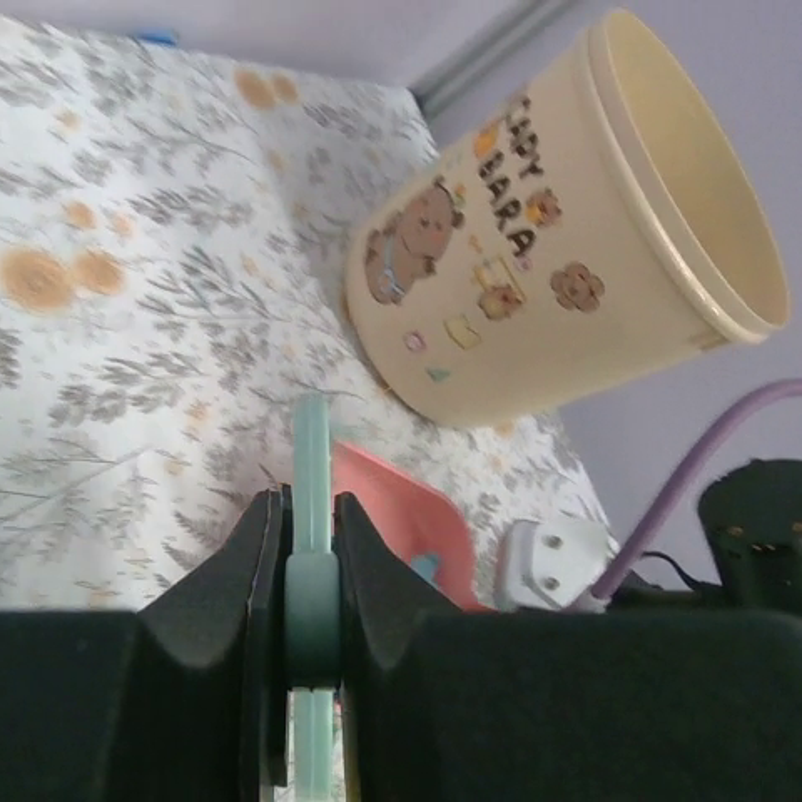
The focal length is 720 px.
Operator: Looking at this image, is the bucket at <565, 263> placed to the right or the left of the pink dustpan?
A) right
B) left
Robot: A
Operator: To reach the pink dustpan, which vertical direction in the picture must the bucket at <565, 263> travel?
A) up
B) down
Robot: B
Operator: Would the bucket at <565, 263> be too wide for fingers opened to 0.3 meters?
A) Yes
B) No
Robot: B
